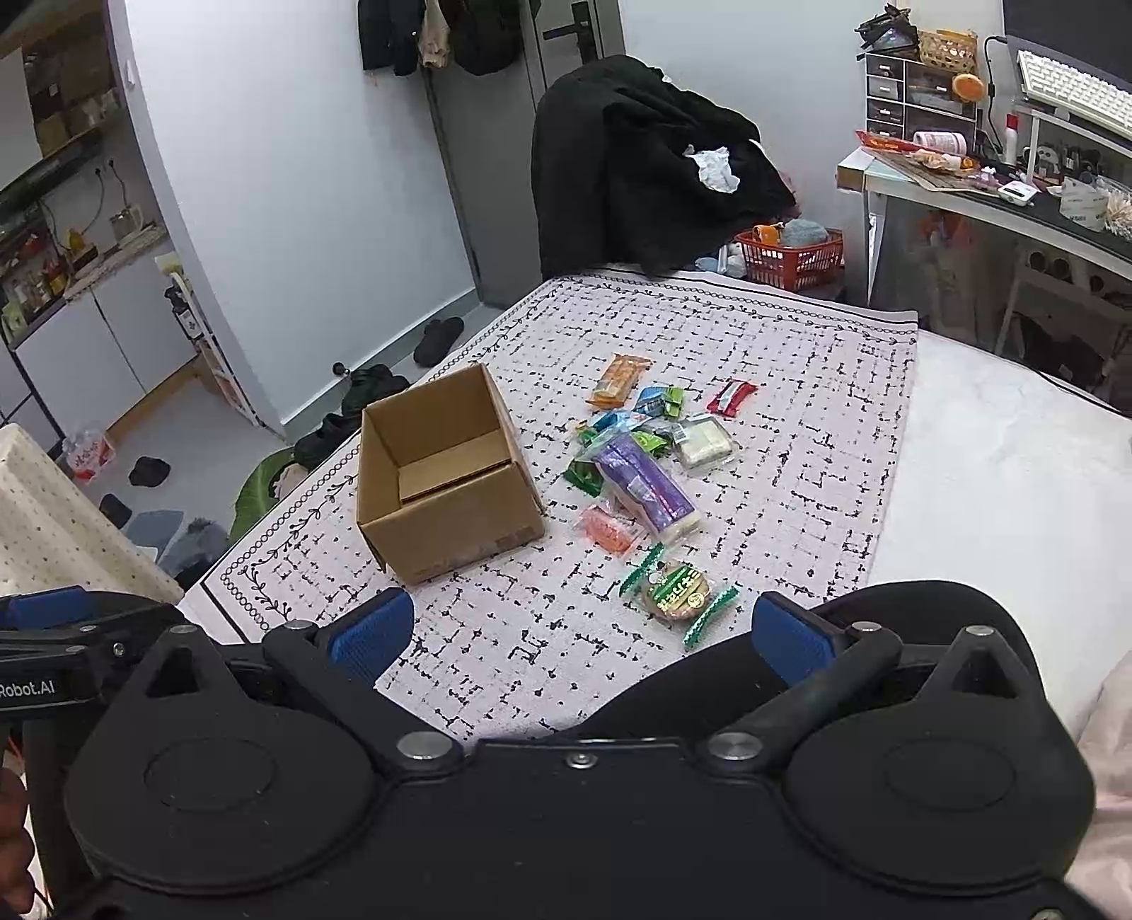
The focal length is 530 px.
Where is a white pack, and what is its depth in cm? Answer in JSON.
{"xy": [703, 439], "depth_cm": 53.8}
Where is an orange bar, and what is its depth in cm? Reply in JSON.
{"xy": [619, 378], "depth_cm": 65.5}
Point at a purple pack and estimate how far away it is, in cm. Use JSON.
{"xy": [648, 485], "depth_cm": 47.9}
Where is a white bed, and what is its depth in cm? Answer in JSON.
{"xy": [1004, 460], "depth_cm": 46.9}
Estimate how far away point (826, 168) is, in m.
0.96
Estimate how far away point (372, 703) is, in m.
0.06
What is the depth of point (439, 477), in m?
0.61
